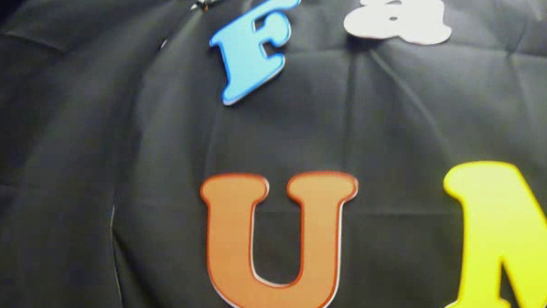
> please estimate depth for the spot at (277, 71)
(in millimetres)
614 mm
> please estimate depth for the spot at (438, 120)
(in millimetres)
433 mm
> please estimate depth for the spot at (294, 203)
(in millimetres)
511 mm
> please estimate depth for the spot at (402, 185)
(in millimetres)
431 mm
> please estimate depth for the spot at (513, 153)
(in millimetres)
352 mm
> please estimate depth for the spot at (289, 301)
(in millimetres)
454 mm
